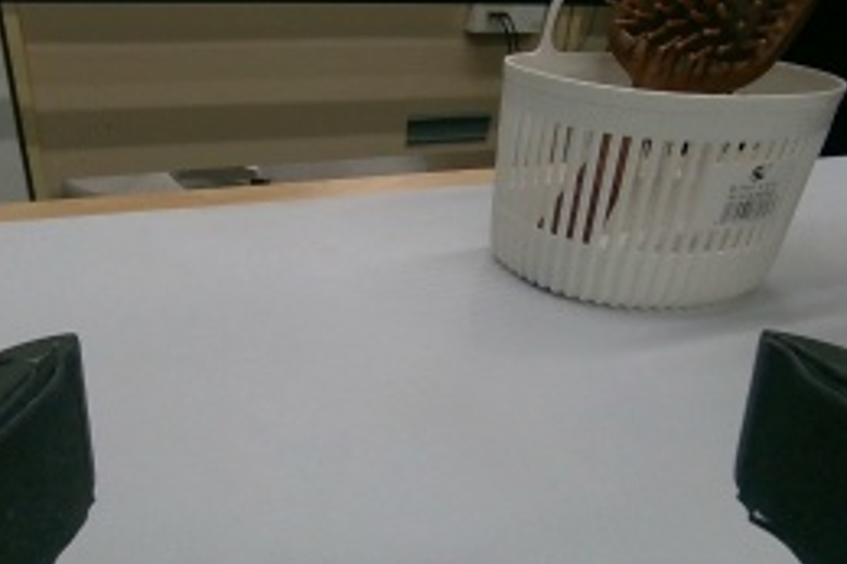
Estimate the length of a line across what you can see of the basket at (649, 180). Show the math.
True span ≈ 15.9 cm
Edges: (505, 61), (781, 246)
Apparent span = √((781 − 505)² + (246 − 61)²) = 332 px
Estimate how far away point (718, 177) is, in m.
0.300
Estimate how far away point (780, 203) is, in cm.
32.1
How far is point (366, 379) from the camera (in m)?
0.278
